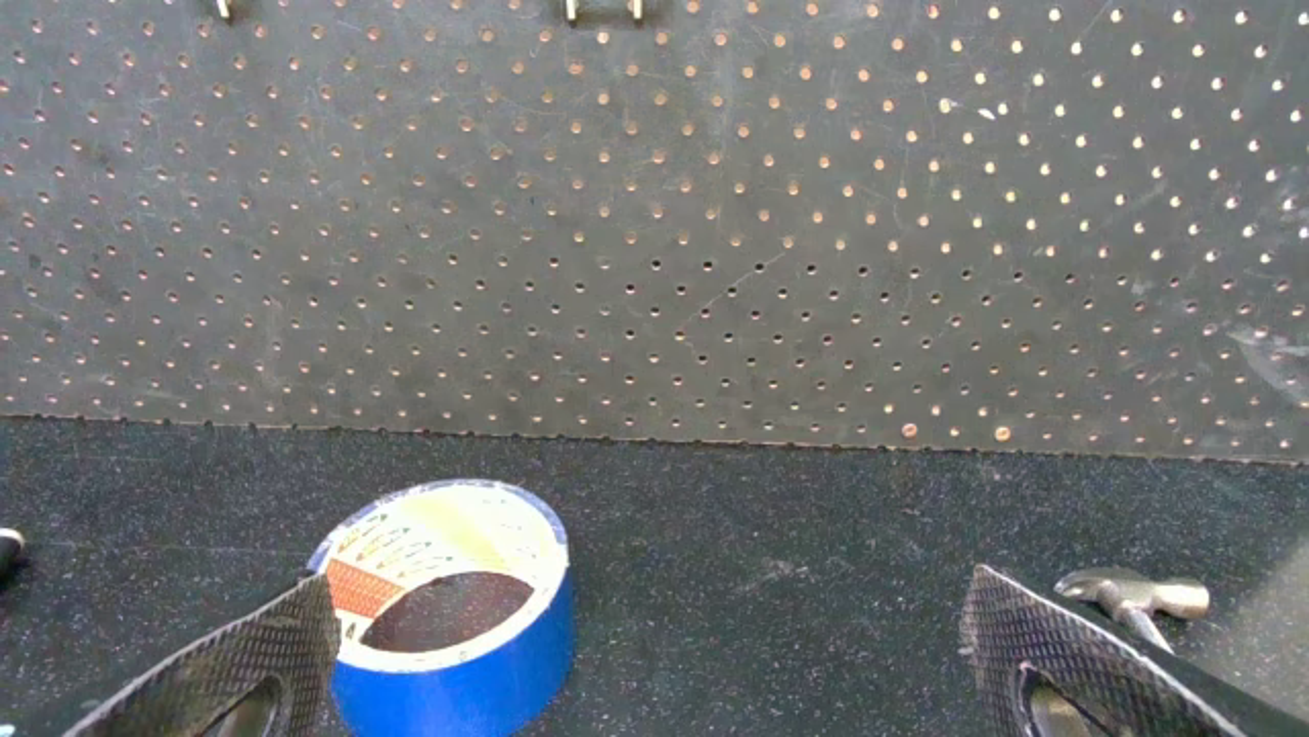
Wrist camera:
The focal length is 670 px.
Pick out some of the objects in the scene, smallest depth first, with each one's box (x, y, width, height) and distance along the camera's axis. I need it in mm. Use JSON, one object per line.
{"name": "blue tape roll", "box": [309, 479, 266, 258], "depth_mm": 221}
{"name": "hammer", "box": [1055, 567, 156, 86], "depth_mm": 279}

